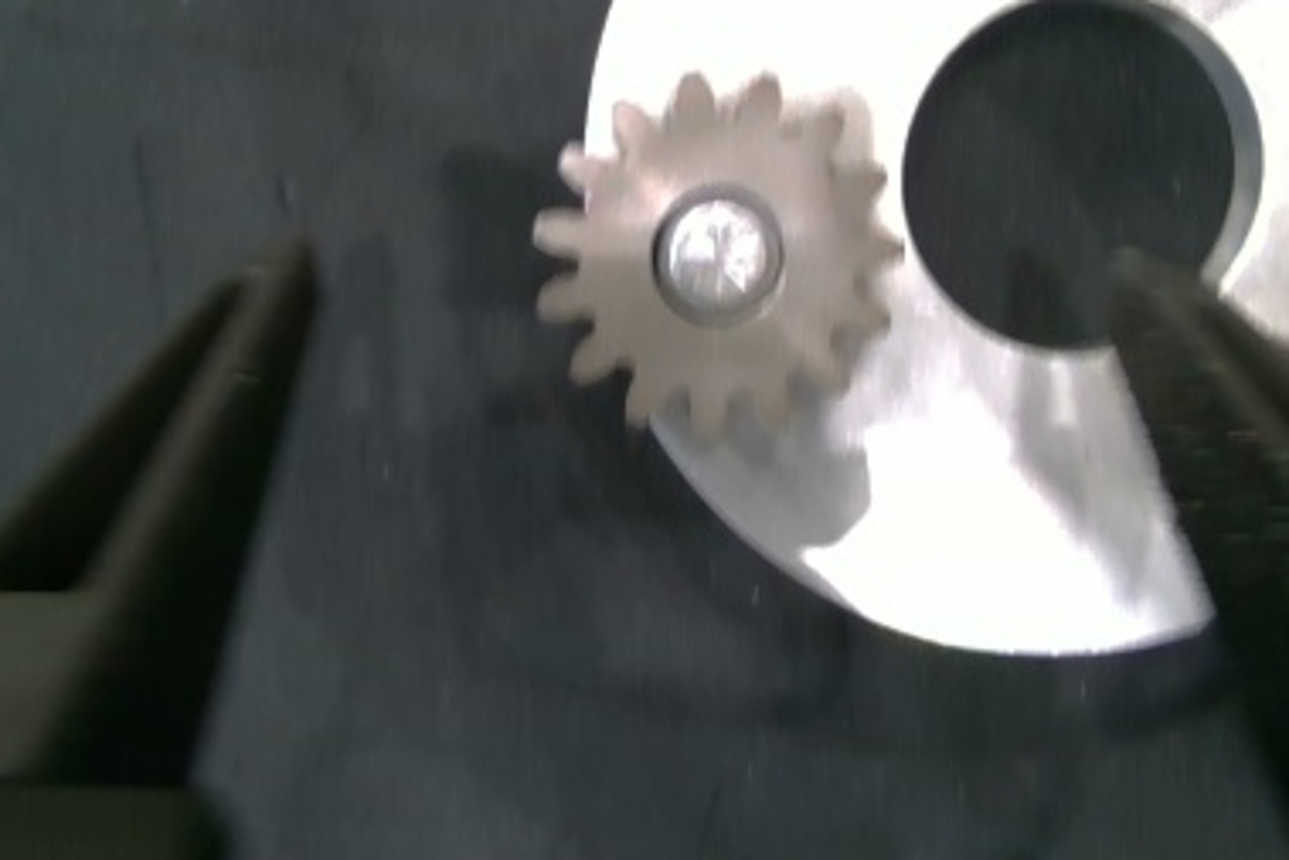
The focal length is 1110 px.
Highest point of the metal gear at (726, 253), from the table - 3.2 cm
